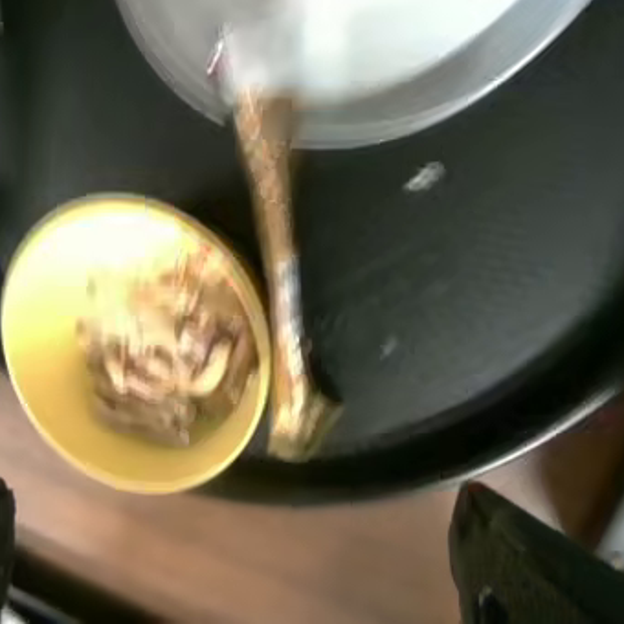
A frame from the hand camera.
the yellow bowl seen at x=52, y=386 axial distance ahead of gripper (inches): 6.0
required lateral move for the yellow bowl seen at x=52, y=386: left
